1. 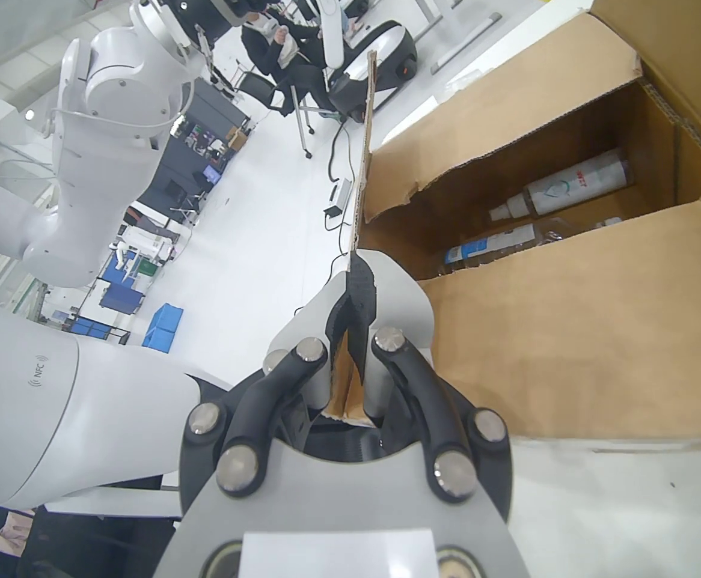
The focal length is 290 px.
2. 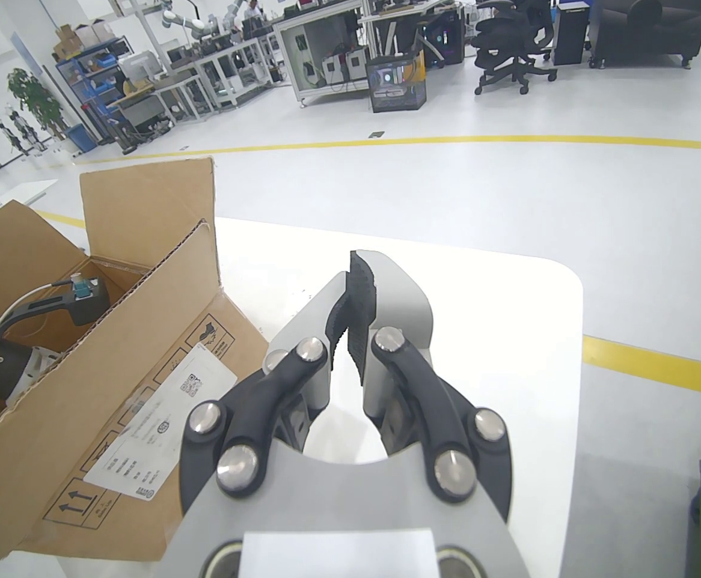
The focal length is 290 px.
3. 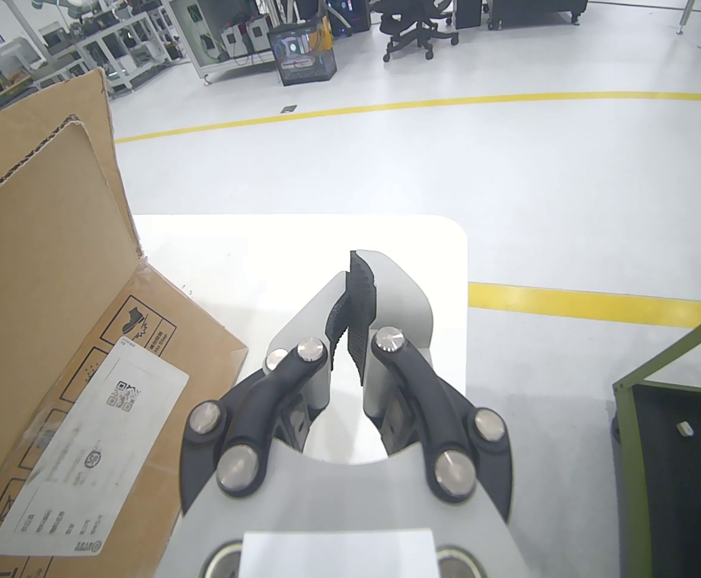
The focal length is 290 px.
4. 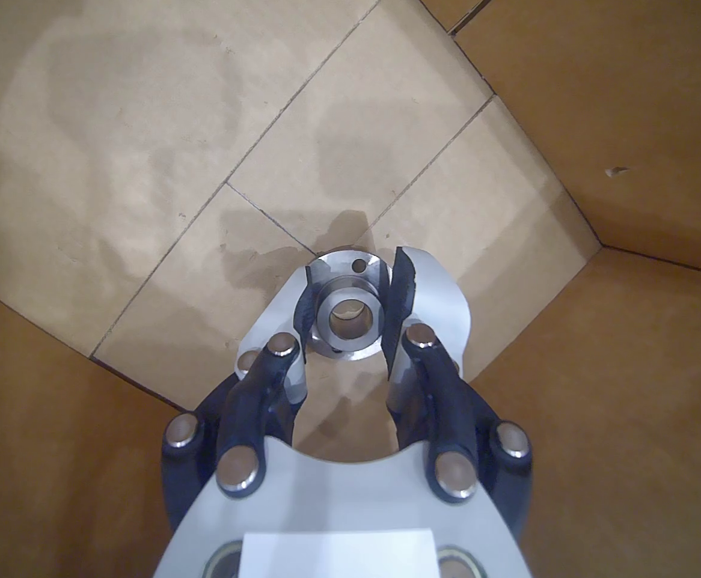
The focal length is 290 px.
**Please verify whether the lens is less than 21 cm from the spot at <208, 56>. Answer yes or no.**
yes

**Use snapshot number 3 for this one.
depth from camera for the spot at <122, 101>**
Looking through the camera, the spot at <122, 101> is about 342 cm away.

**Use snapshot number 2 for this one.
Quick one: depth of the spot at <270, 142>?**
Looking through the camera, the spot at <270, 142> is about 304 cm away.

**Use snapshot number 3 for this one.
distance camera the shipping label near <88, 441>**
Measured from the camera, the shipping label near <88, 441> is 17 cm away.

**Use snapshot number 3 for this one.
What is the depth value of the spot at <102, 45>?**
The spot at <102, 45> lies at roughly 317 cm from the camera.

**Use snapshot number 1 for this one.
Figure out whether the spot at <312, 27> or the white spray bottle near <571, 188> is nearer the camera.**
Between the white spray bottle near <571, 188> and the spot at <312, 27>, the lens is nearest to the white spray bottle near <571, 188>.

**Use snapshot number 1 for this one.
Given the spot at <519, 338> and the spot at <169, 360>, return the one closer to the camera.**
Measured from the camera, the closer of the spot at <519, 338> and the spot at <169, 360> is the spot at <519, 338>.

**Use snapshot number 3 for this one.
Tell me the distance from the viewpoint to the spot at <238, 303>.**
From the look of it, the spot at <238, 303> is 37 cm from the camera.

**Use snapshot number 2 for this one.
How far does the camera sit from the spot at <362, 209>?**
From the look of it, the spot at <362, 209> is 177 cm from the camera.

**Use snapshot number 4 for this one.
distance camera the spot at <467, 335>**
From where the picture was taken, the spot at <467, 335> is about 10 cm away.

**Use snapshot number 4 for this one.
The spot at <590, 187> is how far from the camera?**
The distance from the camera to the spot at <590, 187> comes out to 13 cm.

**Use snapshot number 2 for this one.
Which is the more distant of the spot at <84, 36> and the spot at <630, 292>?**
Between the spot at <630, 292> and the spot at <84, 36>, the one that lies farther from the camera is the spot at <84, 36>.

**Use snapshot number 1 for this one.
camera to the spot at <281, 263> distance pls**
The spot at <281, 263> sits 210 cm from the camera.

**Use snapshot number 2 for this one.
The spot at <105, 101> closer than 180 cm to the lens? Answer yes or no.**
no

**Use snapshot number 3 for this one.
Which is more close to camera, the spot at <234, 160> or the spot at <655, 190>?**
The nearer to the camera, of the spot at <234, 160> and the spot at <655, 190>, is the spot at <655, 190>.

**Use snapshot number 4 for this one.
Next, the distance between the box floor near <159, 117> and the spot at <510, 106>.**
Straight-line distance, the box floor near <159, 117> to the spot at <510, 106>: 15 cm.

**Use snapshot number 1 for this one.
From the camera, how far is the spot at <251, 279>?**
The range from the camera to the spot at <251, 279> is 232 cm.

